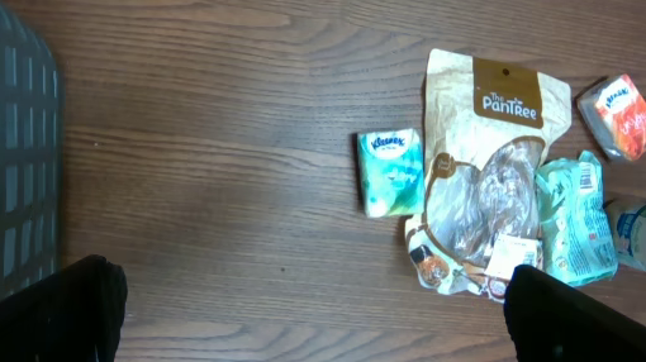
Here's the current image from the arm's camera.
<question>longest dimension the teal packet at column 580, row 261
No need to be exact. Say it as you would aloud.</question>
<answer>One hundred eighteen millimetres</answer>
